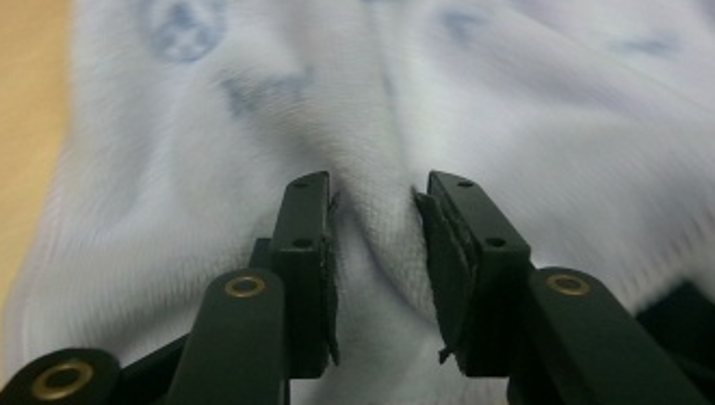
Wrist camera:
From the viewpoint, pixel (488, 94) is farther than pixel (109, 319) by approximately 3.5 cm.
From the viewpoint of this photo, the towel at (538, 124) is 14.1 cm away.
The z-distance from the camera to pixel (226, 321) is 6.6 cm.
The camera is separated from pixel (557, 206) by 12.7 cm.
